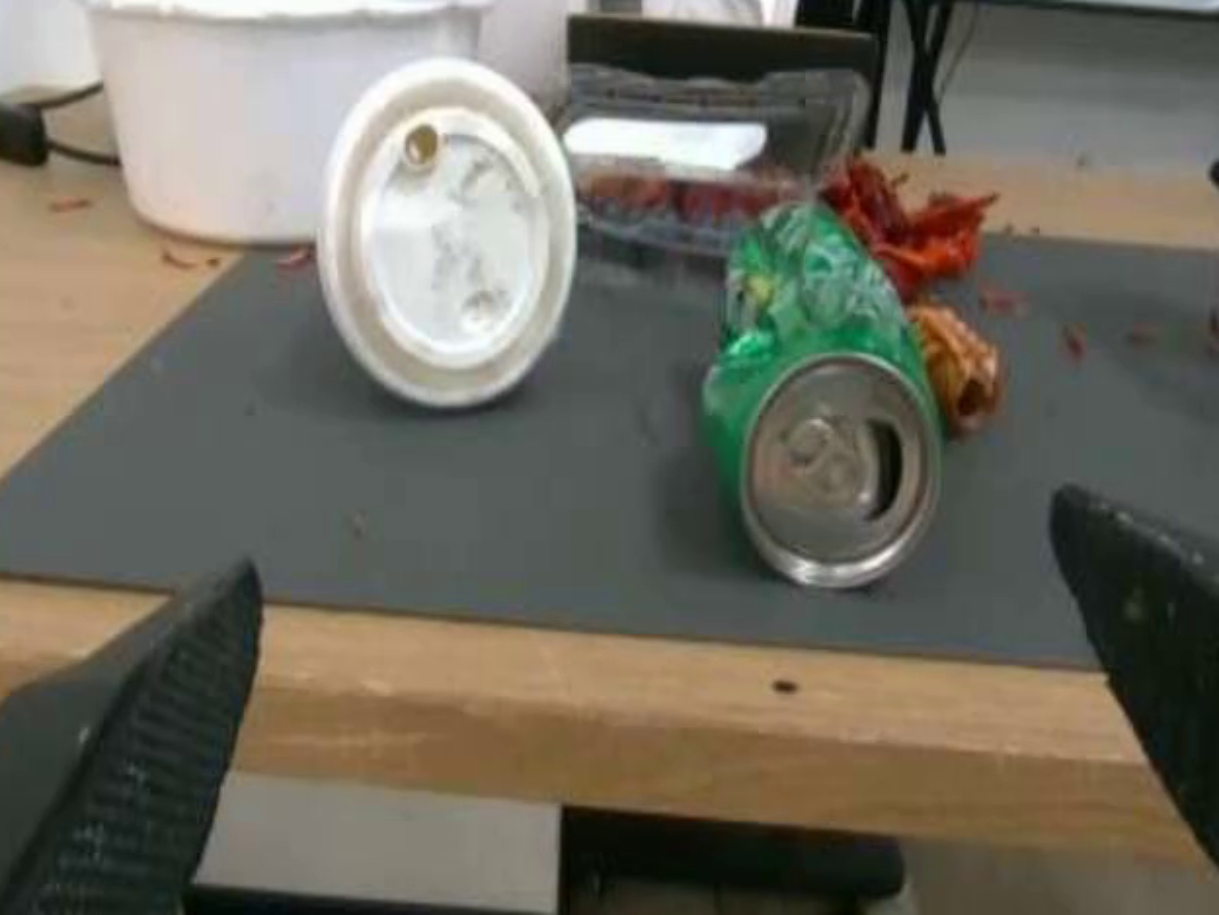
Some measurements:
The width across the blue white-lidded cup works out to 4 inches.
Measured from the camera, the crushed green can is 10 inches away.
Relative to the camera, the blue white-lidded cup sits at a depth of 13 inches.
